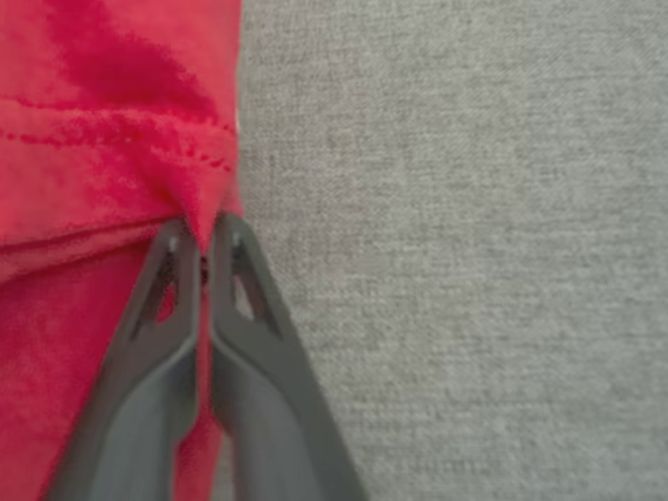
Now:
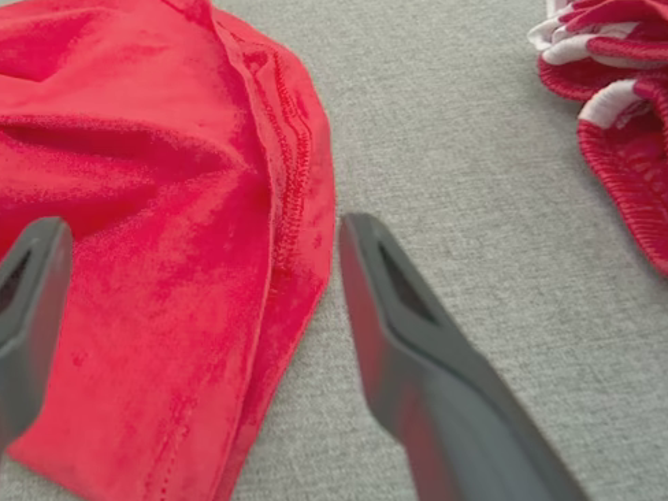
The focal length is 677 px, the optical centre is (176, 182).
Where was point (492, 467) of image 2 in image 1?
on the gripper
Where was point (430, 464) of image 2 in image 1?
on the gripper
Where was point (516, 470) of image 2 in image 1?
on the gripper
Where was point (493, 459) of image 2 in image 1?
on the gripper
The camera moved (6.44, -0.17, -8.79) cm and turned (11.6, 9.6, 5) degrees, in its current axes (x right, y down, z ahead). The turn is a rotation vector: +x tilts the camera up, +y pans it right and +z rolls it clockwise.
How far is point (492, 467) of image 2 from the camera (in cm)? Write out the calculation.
Same point in image 1: it moves with the camera, so can't triangulate
Depth ≈ 6.7 cm
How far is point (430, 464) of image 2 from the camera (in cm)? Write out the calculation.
Same point in image 1: it moves with the camera, so can't triangulate
Depth ≈ 7.4 cm
